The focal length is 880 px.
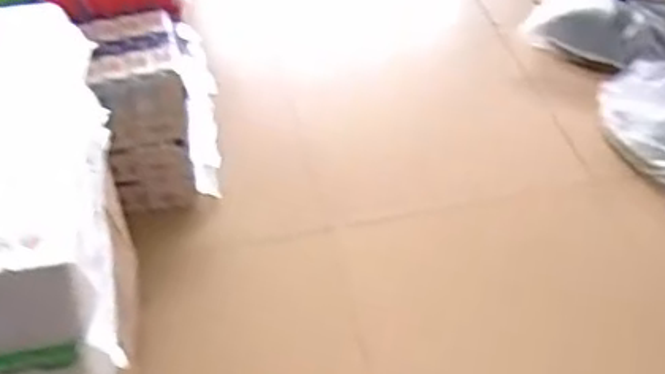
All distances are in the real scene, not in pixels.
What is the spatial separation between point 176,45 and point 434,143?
689 millimetres

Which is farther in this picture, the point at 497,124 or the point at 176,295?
the point at 497,124

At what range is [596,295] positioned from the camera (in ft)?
6.544

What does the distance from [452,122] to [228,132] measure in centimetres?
57.4

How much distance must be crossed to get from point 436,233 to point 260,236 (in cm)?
41.0

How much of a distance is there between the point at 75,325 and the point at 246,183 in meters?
0.977

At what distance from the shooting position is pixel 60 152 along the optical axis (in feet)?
4.228

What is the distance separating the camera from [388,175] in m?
2.081

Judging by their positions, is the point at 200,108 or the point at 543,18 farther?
the point at 543,18

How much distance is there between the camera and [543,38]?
237.5cm

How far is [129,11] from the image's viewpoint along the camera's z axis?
192.2cm

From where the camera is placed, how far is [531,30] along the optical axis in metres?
2.390

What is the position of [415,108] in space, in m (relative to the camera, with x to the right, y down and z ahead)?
(0.207, -0.200, 2.239)

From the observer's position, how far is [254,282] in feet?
6.445

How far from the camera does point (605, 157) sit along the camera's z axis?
212.7 cm

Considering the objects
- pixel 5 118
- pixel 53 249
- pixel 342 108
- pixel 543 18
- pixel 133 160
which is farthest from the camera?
pixel 543 18

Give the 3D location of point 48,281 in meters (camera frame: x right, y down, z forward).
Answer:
(-0.330, 0.110, 1.004)

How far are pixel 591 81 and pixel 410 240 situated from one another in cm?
65.1

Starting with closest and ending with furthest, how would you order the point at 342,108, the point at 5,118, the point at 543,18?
the point at 5,118 < the point at 342,108 < the point at 543,18

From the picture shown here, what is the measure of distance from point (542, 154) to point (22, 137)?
1.328 metres

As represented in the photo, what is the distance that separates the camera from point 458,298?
2033 millimetres

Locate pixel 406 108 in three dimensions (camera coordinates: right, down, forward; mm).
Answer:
(184, -201, 2247)

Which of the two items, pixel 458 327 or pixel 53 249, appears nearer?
pixel 53 249
